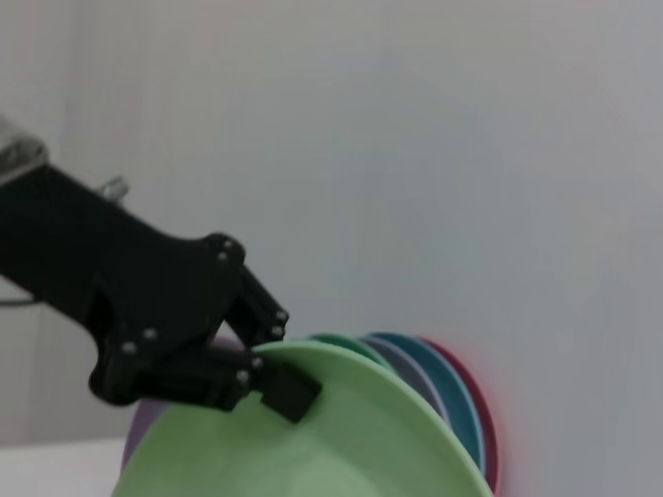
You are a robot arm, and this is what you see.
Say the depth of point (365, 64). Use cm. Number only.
66.6
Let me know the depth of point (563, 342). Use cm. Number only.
48.2
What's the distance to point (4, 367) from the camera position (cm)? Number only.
98.4
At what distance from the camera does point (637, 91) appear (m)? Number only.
0.462
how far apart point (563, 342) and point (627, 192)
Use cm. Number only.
12.1
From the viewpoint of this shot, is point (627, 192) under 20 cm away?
No
